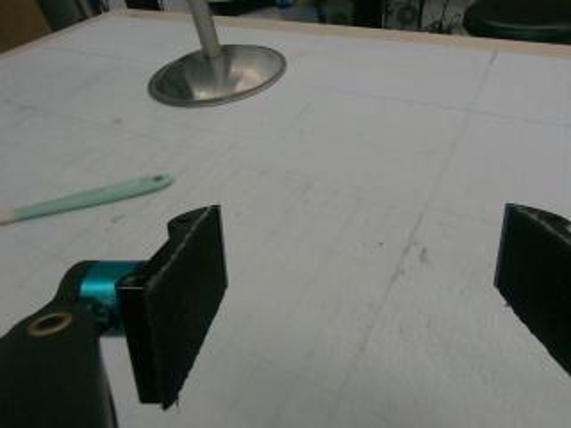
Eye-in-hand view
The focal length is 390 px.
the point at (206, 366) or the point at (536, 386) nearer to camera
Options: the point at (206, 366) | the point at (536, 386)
the point at (536, 386)
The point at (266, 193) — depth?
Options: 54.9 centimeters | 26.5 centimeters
26.5 centimeters
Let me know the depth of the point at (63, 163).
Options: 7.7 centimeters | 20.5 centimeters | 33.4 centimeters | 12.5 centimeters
33.4 centimeters
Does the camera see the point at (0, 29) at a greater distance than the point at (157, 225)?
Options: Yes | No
Yes
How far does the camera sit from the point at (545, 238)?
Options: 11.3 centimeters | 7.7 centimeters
7.7 centimeters
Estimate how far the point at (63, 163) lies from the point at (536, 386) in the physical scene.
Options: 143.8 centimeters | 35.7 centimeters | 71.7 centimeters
35.7 centimeters
